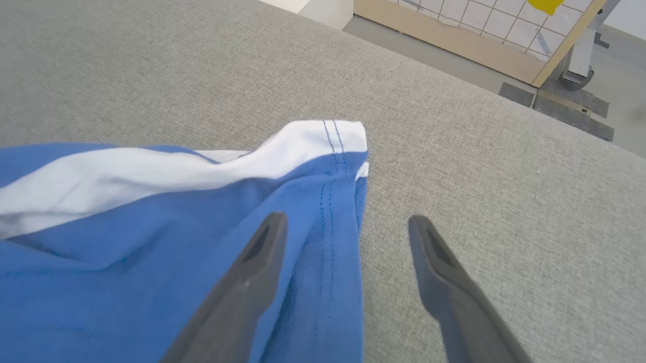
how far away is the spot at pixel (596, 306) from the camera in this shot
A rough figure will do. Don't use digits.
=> one hundred fifty millimetres
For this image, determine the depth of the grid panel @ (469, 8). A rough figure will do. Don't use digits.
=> six hundred twenty-three millimetres
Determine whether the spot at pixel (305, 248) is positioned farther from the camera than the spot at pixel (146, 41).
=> no
